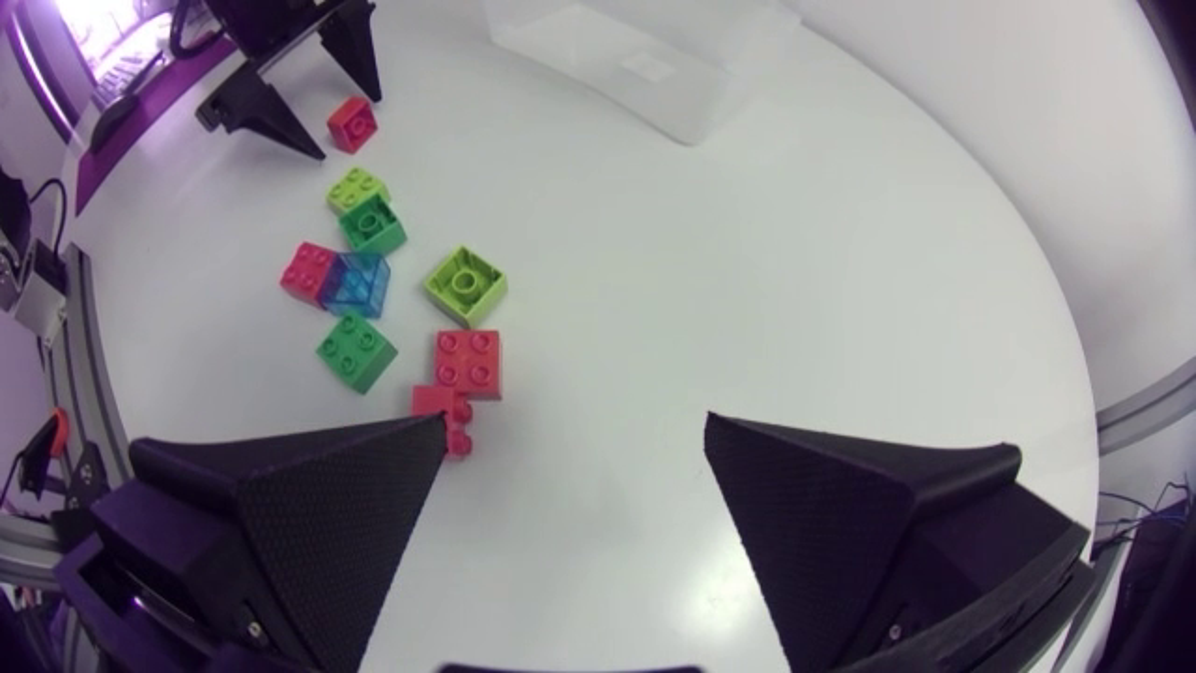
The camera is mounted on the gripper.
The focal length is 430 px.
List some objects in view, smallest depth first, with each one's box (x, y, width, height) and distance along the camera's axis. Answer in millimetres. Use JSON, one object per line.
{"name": "red toy brick", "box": [411, 385, 62, 75], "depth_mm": 188}
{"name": "green toy brick", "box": [318, 312, 80, 82], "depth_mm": 197}
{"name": "red toy brick", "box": [434, 331, 67, 69], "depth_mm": 200}
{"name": "blue translucent toy brick", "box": [320, 252, 71, 66], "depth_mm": 212}
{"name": "red toy brick", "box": [280, 243, 56, 65], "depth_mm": 215}
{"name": "green toy brick", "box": [424, 247, 84, 82], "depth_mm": 224}
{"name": "green toy brick", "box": [340, 194, 67, 60], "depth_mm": 224}
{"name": "clear plastic container", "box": [484, 0, 316, 144], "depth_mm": 239}
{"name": "lime green toy brick", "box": [327, 168, 64, 47], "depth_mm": 239}
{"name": "red toy brick", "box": [327, 97, 50, 56], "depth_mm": 257}

